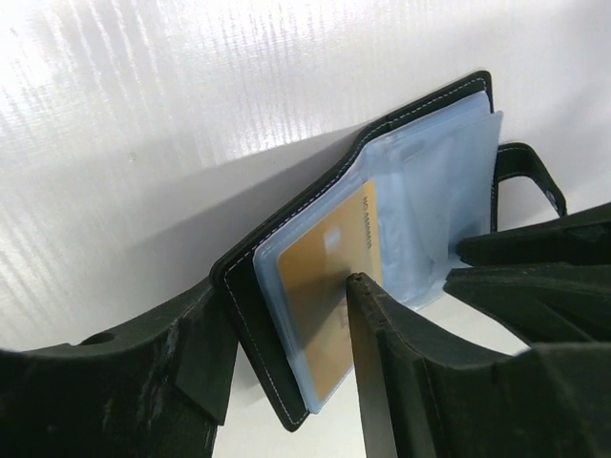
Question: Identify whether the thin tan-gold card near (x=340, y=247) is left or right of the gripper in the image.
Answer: The answer is right.

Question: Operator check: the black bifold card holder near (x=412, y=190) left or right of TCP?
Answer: right

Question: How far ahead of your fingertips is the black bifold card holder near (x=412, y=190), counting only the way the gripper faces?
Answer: 3.8 cm.

